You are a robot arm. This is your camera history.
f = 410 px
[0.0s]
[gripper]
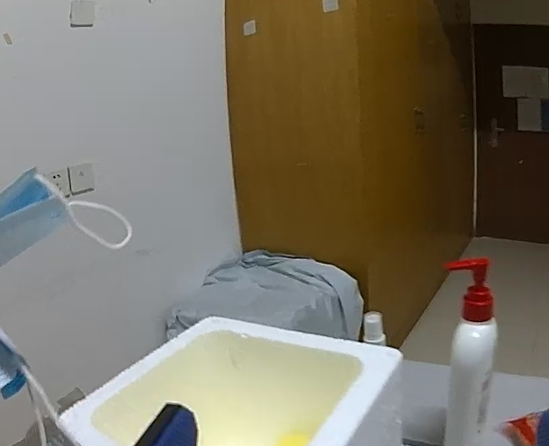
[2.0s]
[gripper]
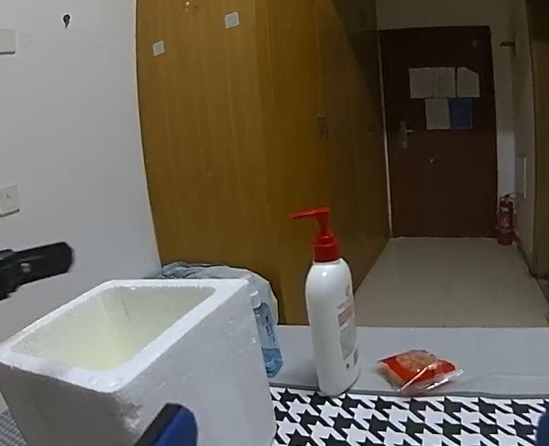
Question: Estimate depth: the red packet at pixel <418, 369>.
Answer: Roughly 1.3 feet

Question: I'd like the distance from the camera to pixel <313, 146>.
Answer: Roughly 6.5 feet

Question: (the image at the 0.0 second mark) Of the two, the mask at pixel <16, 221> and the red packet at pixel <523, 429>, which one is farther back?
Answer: The red packet

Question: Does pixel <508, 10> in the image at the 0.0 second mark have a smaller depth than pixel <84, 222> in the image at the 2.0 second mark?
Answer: No

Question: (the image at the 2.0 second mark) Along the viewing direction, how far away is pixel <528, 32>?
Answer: Roughly 7.3 feet

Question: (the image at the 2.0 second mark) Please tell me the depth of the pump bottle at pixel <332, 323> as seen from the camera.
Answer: Roughly 1.3 feet

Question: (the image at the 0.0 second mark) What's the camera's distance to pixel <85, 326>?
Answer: Roughly 3.9 feet

